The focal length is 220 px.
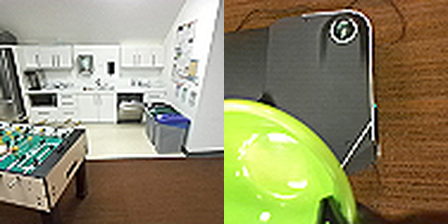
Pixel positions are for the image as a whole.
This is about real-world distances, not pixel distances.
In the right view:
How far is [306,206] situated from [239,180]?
2.35 inches

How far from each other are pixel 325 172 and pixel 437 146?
538mm

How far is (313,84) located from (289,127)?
0.35 metres

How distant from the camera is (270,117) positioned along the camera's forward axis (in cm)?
11.2

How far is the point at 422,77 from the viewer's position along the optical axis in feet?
1.97

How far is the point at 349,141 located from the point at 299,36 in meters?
0.26

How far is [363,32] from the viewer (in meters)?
0.46

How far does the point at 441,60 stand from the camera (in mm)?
618

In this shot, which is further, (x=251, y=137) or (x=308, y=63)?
(x=308, y=63)

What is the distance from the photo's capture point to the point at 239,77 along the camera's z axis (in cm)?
52.0

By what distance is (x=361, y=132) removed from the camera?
419 mm

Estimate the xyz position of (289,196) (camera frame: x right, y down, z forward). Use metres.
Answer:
(-0.035, 0.064, 0.160)

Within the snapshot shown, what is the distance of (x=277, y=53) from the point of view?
1.568ft

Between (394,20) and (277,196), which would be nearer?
(277,196)

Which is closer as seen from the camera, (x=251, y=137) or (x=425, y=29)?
(x=251, y=137)

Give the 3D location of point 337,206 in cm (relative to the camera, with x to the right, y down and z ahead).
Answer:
(0.0, 5.3, 12.3)

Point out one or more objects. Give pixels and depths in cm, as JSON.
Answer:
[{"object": "yellow-green bowl", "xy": [251, 170], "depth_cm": 15.6}]

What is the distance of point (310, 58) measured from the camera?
465 millimetres
